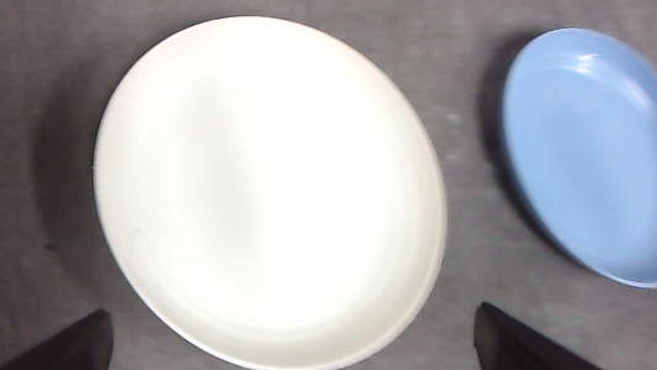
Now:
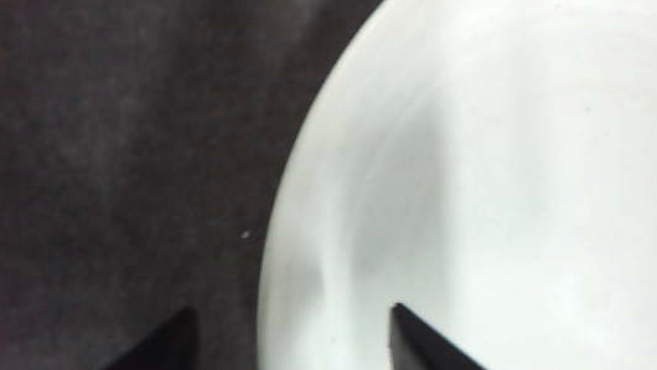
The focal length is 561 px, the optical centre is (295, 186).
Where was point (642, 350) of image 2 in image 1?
[302, 218]
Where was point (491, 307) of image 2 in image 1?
[221, 198]
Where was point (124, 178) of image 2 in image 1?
[35, 143]
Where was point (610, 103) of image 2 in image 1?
[267, 109]
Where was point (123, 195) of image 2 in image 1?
[35, 151]
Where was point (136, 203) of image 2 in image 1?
[42, 154]
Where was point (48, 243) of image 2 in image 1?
[0, 172]
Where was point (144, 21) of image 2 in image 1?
[43, 80]
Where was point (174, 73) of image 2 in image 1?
[58, 100]
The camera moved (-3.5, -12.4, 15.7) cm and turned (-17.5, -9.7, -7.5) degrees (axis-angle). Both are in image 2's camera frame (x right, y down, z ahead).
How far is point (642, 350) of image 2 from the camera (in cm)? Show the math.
Same point in image 1: (302, 218)
Lens distortion: small
Without the rotation = (302, 218) rotated by (17.5, 9.7, 7.5) degrees = (407, 50)
Disparity in y = 50 - 350 = -300 px
Pixels from centre = 50 - 186 = -136 px
Depth = (focal length * move down - pixels from centre * move ahead) / disparity = (561 * (-12.4) - (-136) * 15.7) / (-300) = (-6956.4 - (-2135.2)) / (-300) = -4821.2 / (-300) = 16.1 cm
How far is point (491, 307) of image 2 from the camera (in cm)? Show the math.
Same point in image 1: (221, 198)
Lens distortion: small
Without the rotation = (221, 198) rotated by (17.5, 9.7, 7.5) degrees = (326, 19)
Disparity in y = 19 - 307 = -288 px
Pixels from centre = 19 - 186 = -167 px
Depth = (focal length * move down - pixels from centre * move ahead) / disparity = (561 * (-12.4) - (-167) * 15.7) / (-288) = (-6956.4 - (-2621.9)) / (-288) = -4334.5 / (-288) = 15.1 cm
